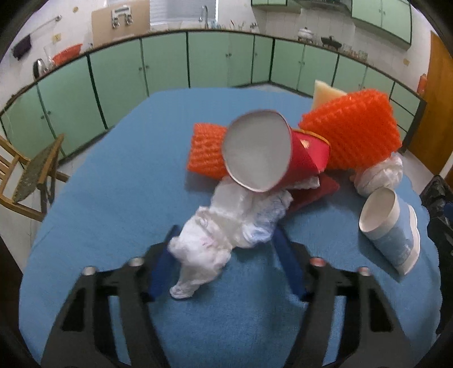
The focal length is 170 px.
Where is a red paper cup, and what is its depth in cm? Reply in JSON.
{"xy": [263, 150], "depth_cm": 9.9}
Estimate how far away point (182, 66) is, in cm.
128.3
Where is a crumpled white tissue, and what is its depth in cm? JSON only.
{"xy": [226, 224], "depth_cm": 11.2}
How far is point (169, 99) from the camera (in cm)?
33.1
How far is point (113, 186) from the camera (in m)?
0.162
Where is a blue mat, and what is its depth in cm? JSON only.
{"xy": [119, 181], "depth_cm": 16.7}
